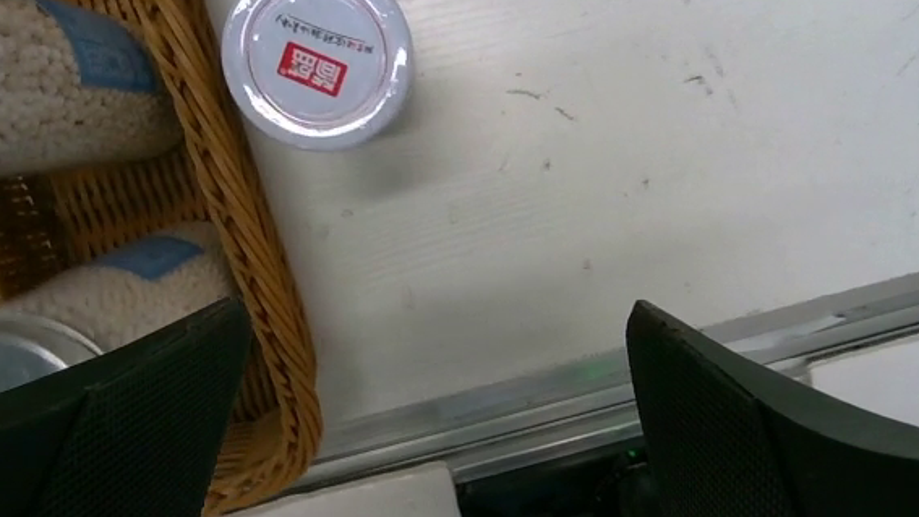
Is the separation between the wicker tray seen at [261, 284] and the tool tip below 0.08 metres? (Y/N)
N
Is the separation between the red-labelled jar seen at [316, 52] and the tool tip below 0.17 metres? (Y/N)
Y
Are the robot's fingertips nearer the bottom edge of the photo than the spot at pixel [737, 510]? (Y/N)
N
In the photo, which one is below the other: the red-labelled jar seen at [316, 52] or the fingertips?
the fingertips
